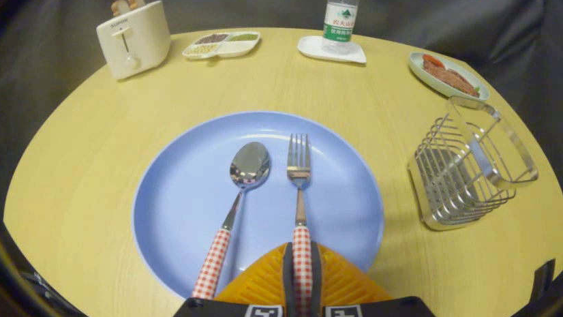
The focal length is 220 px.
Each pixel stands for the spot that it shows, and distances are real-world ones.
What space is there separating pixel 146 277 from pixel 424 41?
0.889 metres

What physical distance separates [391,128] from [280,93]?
0.162 m

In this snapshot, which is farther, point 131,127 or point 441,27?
point 441,27

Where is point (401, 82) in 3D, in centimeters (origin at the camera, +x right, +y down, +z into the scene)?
(22.0, -16.4, 35.0)

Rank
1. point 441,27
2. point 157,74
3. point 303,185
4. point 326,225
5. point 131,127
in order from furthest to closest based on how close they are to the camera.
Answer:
point 441,27 > point 157,74 > point 131,127 > point 303,185 > point 326,225

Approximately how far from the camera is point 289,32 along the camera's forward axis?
1.671 ft

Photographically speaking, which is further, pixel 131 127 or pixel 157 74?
pixel 157 74

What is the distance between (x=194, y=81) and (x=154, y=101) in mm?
77

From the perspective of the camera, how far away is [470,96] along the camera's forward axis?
29.2 cm

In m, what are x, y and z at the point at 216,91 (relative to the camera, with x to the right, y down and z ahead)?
(-0.098, -0.112, 0.308)

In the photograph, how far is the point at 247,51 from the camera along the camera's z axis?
0.382 m

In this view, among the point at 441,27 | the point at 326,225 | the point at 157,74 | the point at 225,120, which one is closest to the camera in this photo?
the point at 326,225

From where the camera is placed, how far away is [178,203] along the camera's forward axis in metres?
0.182

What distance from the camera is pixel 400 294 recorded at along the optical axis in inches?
5.02

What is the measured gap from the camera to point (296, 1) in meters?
0.516

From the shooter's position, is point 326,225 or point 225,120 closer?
point 326,225

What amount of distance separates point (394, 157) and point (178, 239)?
237 millimetres

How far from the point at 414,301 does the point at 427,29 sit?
80.1cm

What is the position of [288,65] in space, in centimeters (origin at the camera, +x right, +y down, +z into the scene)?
(0.9, -19.1, 36.6)

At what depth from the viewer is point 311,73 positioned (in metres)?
0.349

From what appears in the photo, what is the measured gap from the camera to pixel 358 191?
17.8 centimetres

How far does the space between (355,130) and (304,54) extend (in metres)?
0.251

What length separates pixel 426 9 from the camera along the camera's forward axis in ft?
1.395
